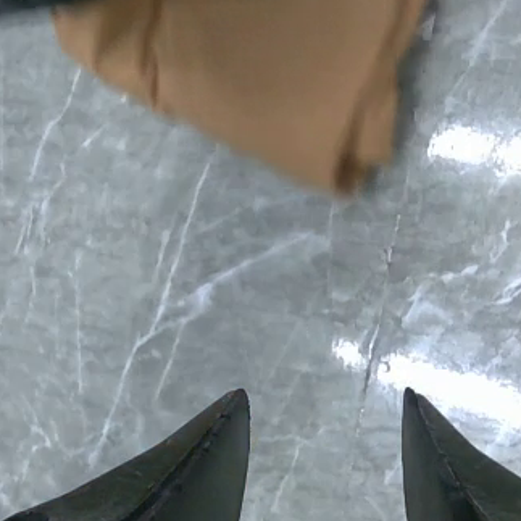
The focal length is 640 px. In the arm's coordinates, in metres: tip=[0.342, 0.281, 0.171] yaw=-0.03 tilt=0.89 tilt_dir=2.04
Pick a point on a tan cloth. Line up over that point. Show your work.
Tan cloth: at (265, 44)
Going straight down, the gripper lands at: (516, 331)
Error right in the image ≈ -0.118 m
Error up in the image ≈ 0.135 m
Image right, in the arm's axes = (cos(yaw), sin(yaw)) = (cos(-0.03), sin(-0.03)) = (1.000, -0.030)
Image up, in the arm's axes = (-sin(yaw), cos(yaw)) = (0.030, 1.000)
Move = error right * image right + error up * image up = -0.118 * (1.000, -0.030) + 0.135 * (0.030, 1.000) = (-0.114, 0.139) m
New position = tip + move = (0.342, 0.281) + (-0.114, 0.139) = (0.228, 0.420) m
Length of the move = sqrt((-0.114)^2 + 0.139^2) = 0.180 m
Lined up before the move (within 0.02 m)? 0.180 >= 0.02, so no
